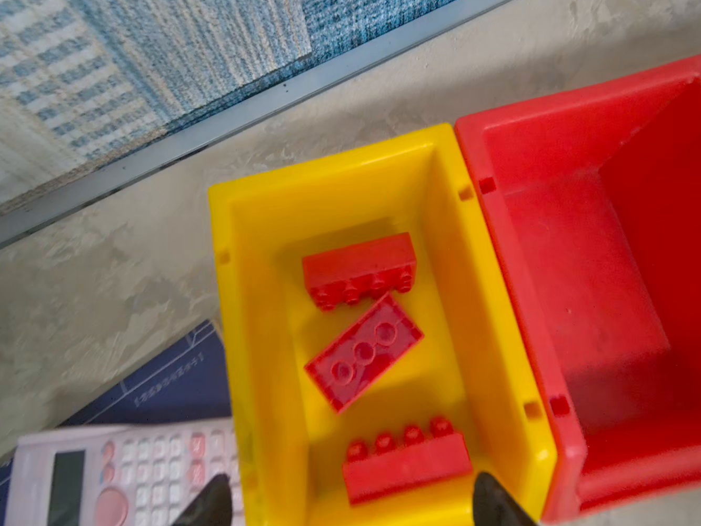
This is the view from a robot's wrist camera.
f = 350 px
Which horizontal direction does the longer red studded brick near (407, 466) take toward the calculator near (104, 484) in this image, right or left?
left
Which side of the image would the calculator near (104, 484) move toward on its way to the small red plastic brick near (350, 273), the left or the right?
right
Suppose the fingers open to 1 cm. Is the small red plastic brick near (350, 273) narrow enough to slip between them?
no
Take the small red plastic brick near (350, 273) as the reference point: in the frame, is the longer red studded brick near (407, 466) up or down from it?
down
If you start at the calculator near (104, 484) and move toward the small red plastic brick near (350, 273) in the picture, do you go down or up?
up
